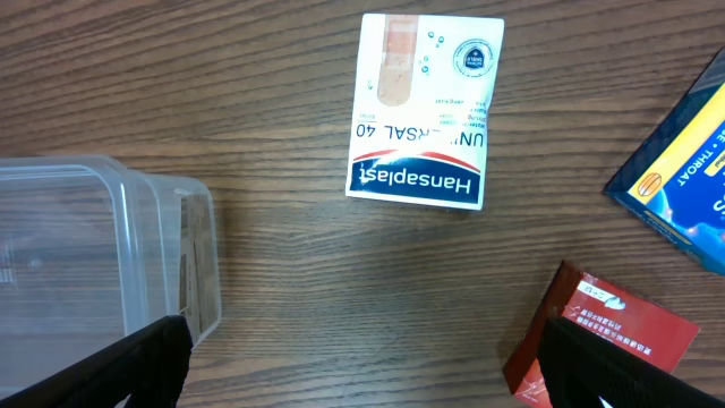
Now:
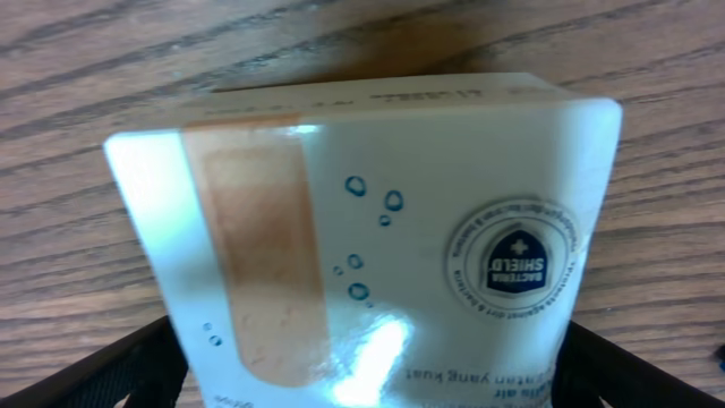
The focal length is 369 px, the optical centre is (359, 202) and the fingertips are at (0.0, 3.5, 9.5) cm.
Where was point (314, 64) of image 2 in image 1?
[424, 8]
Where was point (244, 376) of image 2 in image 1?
[376, 102]
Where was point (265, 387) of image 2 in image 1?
[383, 106]
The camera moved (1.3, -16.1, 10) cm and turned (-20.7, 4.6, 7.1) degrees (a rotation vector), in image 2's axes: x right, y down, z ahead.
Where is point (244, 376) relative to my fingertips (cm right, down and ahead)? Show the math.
Same point in image 1: (376, 102)
Lens distortion: small
Corrected for the turn = (376, 102) rotated by (20.7, -4.6, -7.1) degrees = (322, -64)
Disparity in y = -64 - 376 = -440 px
Pixels from centre = -64 - 202 = -266 px
Depth = (focal length × move down - pixels from centre × move ahead) / disparity = (369 × (-16.1) - (-266) × 10) / (-440) = (-5940.9 - (-2660)) / (-440) = -3280.9 / (-440) = 7.5 cm
Right of the camera = (x - centre x) × depth / focal length = (244 - 359) × 7.5 / 369 = -2.3 cm
Down from the camera = (y - centre y) × depth / focal length = (376 - 202) × 7.5 / 369 = 3.5 cm
Offset = (right, down, depth) - fingertips = (-2.3, 3.5, 7.5) - (0.0, 3.5, 9.5) = (-2.3, 0.0, -2.0) cm
Between the fingers? maybe
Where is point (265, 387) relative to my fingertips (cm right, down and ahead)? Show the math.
Same point in image 1: (383, 106)
Lens distortion: small
Corrected for the turn = (383, 106) rotated by (20.7, -4.6, -7.1) degrees = (331, -59)
Disparity in y = -59 - 387 = -446 px
Pixels from centre = -59 - 202 = -261 px
Depth = (focal length × move down - pixels from centre × move ahead) / disparity = (369 × (-16.1) - (-261) × 10) / (-446) = (-5940.9 - (-2610)) / (-446) = -3330.9 / (-446) = 7.5 cm
Right of the camera = (x - centre x) × depth / focal length = (265 - 359) × 7.5 / 369 = -1.9 cm
Down from the camera = (y - centre y) × depth / focal length = (387 - 202) × 7.5 / 369 = 3.8 cm
Offset = (right, down, depth) - fingertips = (-1.9, 3.8, 7.5) - (0.0, 3.5, 9.5) = (-1.9, 0.3, -2.0) cm
Between the fingers? yes
